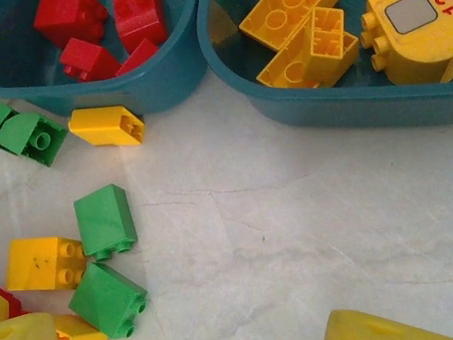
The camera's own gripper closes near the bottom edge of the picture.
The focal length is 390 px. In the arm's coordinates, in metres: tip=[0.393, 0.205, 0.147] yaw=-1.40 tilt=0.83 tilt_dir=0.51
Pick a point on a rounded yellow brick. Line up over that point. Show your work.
Rounded yellow brick: at (416, 19)
Going straight down, the gripper lands at: (273, 319)
Offset right in the image: about 0.086 m
Offset up in the image: about 0.138 m
Image right, in the arm's axes = (cos(yaw), sin(yaw)) = (cos(-1.40), sin(-1.40)) = (0.170, -0.985)
Image up, in the arm's axes = (-sin(yaw), cos(yaw)) = (0.985, 0.170)
Move = offset right * image right + offset up * image up = 0.086 * (0.170, -0.985) + 0.138 * (0.985, 0.170) = (0.151, -0.061) m
New position = tip + move = (0.393, 0.205) + (0.151, -0.061) = (0.544, 0.144) m
Distance to move = sqrt(0.151^2 + (-0.061)^2) = 0.163 m
Lined up to begin with (within 0.02 m)? 0.163 >= 0.02, so no
